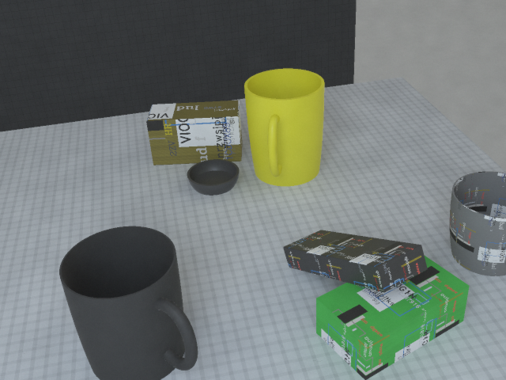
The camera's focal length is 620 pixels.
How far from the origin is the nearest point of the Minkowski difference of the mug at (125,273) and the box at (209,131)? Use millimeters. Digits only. 283
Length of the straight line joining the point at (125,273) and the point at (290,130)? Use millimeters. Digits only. 268
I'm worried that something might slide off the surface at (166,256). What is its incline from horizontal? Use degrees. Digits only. 90
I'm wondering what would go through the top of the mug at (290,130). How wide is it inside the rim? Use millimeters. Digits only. 88
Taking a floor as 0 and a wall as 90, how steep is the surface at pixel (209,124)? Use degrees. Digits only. 90
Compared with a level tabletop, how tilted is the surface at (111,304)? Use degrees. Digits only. 90
